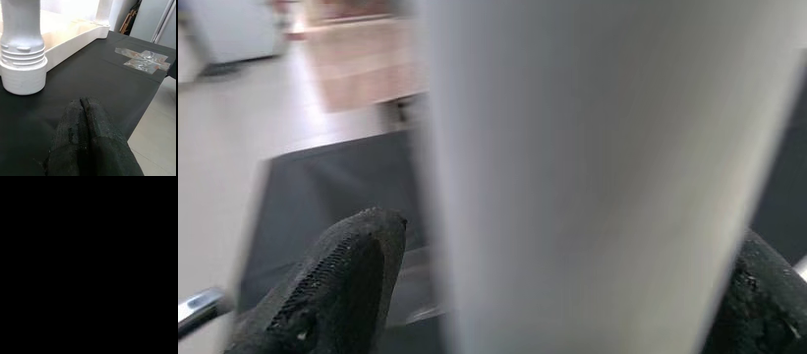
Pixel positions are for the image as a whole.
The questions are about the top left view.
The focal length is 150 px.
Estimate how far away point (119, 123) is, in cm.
20.2
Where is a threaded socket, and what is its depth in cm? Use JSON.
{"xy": [24, 81], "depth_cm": 20.6}
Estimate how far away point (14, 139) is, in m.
0.161
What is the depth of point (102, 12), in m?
0.491
